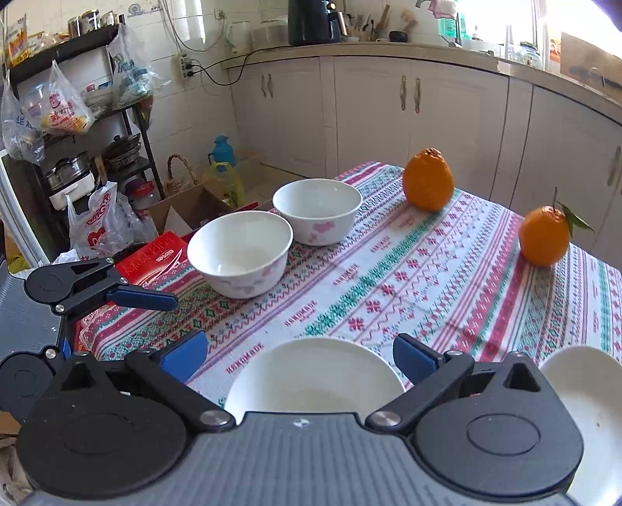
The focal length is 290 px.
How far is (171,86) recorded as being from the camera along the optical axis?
1.325m

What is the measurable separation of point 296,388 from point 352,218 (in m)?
0.205

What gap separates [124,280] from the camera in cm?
20.5

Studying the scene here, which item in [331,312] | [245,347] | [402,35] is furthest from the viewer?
[402,35]

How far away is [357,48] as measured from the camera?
898 millimetres

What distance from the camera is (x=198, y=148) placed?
5.382ft

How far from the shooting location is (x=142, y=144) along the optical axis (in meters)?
1.292

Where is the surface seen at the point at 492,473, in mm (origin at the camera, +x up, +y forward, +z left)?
(-35, 31, -32)

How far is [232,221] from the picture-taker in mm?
332

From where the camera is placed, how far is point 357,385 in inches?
7.42

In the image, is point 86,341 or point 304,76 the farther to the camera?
point 304,76

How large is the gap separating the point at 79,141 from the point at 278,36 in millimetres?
1227

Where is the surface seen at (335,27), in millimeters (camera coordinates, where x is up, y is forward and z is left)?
(1119, 1009, -163)

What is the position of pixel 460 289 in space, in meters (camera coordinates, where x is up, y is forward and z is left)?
(-0.024, 0.288, -0.178)

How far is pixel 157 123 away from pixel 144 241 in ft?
2.736

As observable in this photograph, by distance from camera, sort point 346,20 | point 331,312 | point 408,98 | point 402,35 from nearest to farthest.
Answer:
point 331,312 → point 408,98 → point 402,35 → point 346,20

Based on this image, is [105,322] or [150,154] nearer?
[105,322]

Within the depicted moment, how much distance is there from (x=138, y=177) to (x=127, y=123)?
1.167ft

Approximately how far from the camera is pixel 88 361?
0.073 m

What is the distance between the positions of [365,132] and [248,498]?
1319mm

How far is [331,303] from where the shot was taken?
29.2 cm

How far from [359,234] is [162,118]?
1.582 m

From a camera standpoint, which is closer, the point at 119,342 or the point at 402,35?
the point at 119,342
